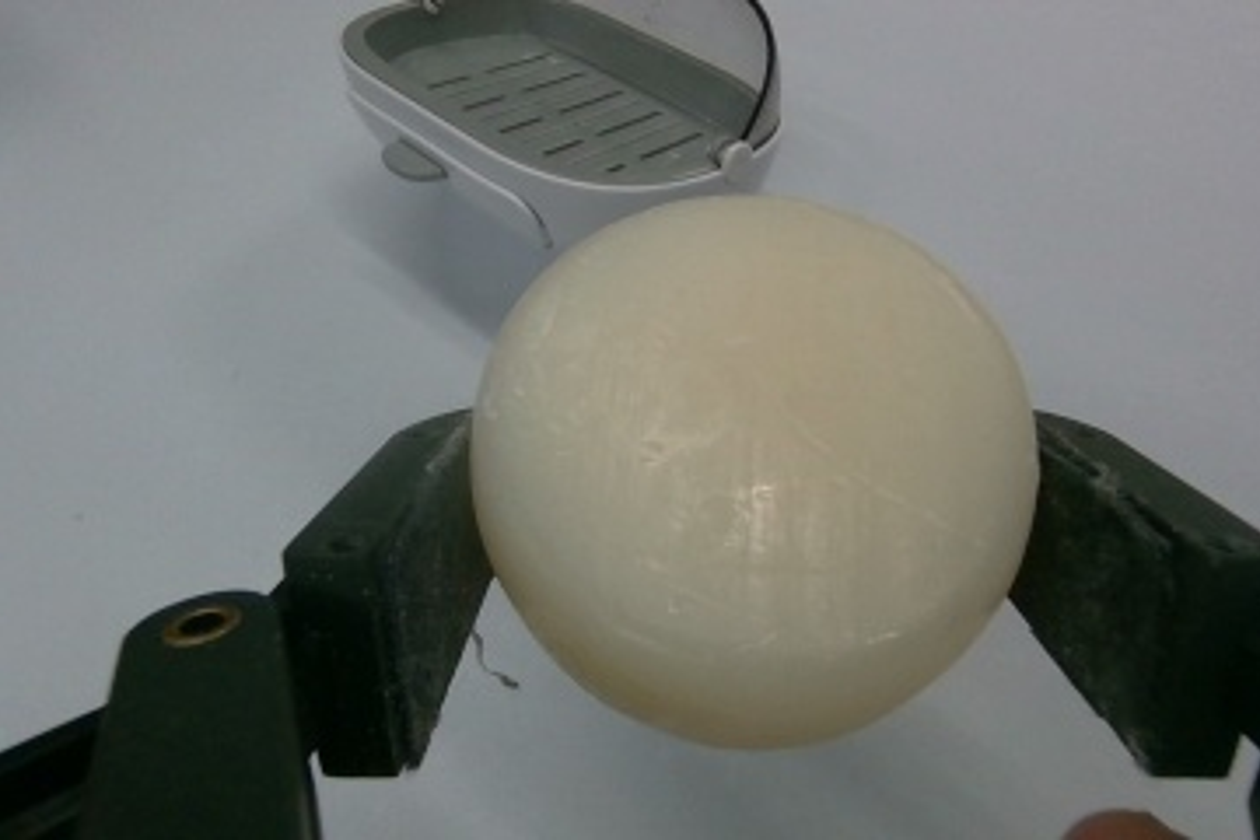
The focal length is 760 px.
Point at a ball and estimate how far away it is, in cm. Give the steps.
Pixel: (757, 449)
Edge pixels: (474, 472), (1034, 472)
Apparent size = 1034 - 474 = 560 px
Real size ≈ 6.1 cm
Distance = focal length · real size / apparent size = 760 · 6.1 / 560 = 8.3 cm
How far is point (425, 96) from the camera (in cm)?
19.8
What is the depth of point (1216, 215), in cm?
22.2
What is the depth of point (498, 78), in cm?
23.1
